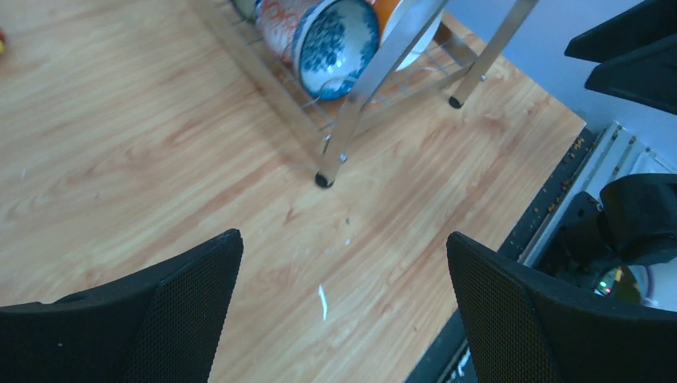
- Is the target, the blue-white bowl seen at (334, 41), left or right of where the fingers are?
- Left, judging by the image.
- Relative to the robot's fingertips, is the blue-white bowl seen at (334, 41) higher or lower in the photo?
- The blue-white bowl seen at (334, 41) is higher in the photo.
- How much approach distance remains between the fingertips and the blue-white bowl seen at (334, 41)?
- Close to 0.341 metres.
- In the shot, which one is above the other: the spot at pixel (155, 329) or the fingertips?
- The fingertips appear above the spot at pixel (155, 329) in the shot.
